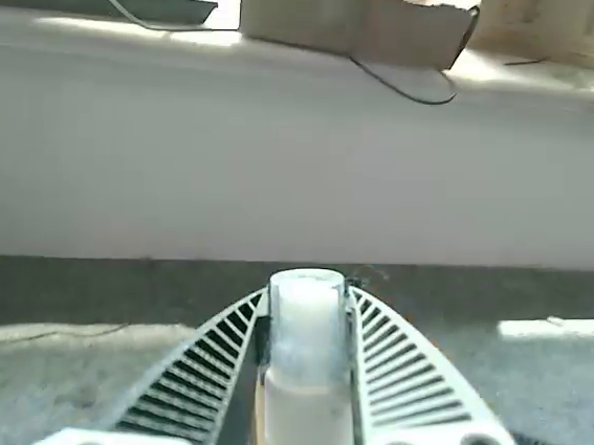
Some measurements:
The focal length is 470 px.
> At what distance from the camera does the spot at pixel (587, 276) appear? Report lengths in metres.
About 0.674 metres.
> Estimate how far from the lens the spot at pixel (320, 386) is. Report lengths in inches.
About 4.7 inches.
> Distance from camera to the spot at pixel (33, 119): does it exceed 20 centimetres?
Yes
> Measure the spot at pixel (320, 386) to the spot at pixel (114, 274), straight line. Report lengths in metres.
Looks like 0.452 metres.
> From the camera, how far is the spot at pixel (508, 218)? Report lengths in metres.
I'd say 0.597 metres.
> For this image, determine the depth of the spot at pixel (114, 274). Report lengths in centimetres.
52.1 centimetres.
